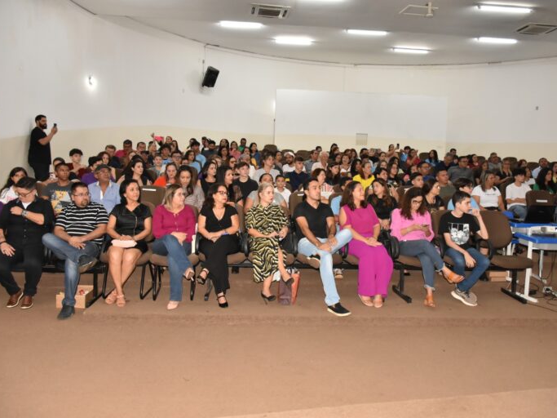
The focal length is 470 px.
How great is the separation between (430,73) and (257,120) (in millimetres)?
5219

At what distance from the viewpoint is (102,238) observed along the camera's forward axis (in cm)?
439

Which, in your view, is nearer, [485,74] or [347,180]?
[347,180]

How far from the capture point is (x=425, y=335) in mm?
3842

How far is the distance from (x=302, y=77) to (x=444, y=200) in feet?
27.1

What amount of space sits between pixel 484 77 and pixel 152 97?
29.2 feet

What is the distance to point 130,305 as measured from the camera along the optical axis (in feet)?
13.4

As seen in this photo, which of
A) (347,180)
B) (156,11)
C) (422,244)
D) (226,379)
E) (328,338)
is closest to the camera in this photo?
(226,379)

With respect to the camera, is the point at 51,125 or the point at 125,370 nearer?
the point at 125,370

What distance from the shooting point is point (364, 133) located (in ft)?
43.6

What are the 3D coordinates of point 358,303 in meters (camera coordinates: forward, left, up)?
(4.36, -0.75, -0.88)

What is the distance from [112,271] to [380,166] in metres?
4.95

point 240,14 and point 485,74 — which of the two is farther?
point 485,74

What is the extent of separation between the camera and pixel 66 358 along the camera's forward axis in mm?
3219

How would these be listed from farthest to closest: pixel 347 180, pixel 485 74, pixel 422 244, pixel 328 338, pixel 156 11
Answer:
pixel 485 74 > pixel 156 11 > pixel 347 180 > pixel 422 244 > pixel 328 338

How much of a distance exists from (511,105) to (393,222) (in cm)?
970

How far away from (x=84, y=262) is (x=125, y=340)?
0.91 metres

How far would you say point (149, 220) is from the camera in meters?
4.35

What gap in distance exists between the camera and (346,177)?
6.79 meters

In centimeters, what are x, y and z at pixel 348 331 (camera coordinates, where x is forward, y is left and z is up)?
(384, -58, -101)

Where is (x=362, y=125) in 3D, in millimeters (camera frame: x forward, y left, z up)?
(13244, -2381, 2367)

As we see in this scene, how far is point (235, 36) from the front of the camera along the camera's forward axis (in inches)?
422

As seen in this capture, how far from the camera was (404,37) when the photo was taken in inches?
395
